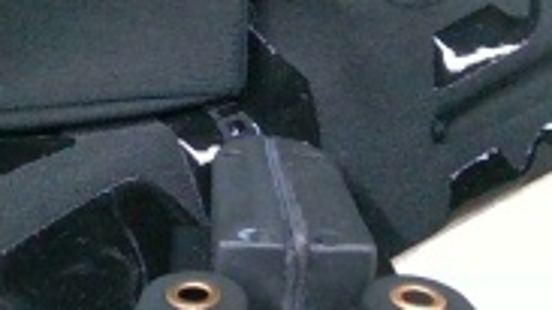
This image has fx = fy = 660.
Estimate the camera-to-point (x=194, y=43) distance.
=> Estimated at 5.2 inches.
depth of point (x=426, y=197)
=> That's 4.5 inches.
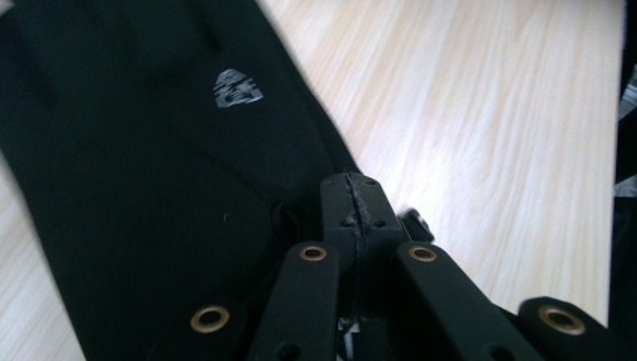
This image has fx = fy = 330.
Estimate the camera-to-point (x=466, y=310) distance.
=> Estimated at 2.1 inches.
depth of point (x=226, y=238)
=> That's 3.9 inches.
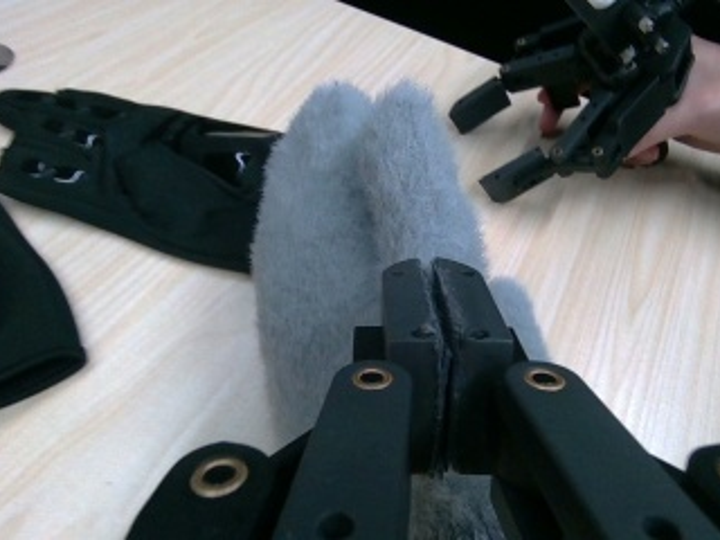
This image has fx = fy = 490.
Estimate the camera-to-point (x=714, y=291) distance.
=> Estimated at 11.1 inches.
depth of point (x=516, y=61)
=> That's 12.4 inches.
